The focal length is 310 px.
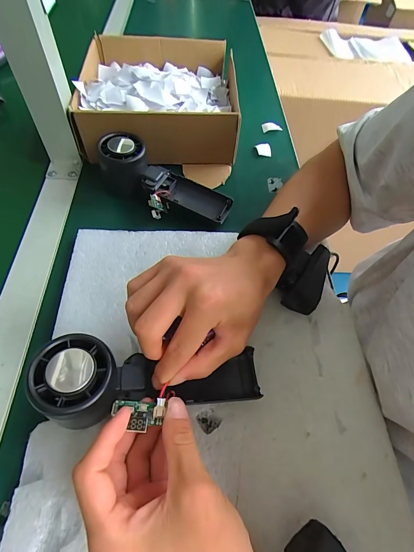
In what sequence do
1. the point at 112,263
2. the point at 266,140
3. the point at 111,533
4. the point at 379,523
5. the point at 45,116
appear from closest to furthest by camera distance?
the point at 111,533 → the point at 379,523 → the point at 112,263 → the point at 45,116 → the point at 266,140

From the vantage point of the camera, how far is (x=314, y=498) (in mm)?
221

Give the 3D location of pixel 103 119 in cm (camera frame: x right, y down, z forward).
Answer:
(-12.0, -18.2, 35.5)

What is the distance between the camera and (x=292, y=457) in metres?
0.234

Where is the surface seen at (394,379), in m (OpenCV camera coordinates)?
(0.147, 0.082, 0.240)

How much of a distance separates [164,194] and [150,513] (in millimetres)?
291

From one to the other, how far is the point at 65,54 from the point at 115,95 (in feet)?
3.871

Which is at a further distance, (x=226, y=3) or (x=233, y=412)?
(x=226, y=3)

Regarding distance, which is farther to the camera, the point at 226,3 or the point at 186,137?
the point at 226,3

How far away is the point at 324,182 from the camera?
0.331 metres

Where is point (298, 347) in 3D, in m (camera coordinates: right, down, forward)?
(0.084, 0.066, 0.281)

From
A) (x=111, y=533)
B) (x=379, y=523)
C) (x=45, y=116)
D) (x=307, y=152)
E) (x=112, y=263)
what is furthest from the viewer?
(x=307, y=152)

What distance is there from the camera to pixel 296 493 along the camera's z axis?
22.2 centimetres

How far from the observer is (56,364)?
203 millimetres

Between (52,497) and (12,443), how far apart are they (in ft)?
0.185

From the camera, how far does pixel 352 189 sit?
0.319m

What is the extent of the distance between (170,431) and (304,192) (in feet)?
0.872

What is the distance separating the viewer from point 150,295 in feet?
0.705

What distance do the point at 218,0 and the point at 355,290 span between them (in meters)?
0.957

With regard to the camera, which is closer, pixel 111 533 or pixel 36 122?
pixel 111 533

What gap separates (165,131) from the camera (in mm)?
370

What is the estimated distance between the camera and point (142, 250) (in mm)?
327

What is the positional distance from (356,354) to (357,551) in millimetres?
139
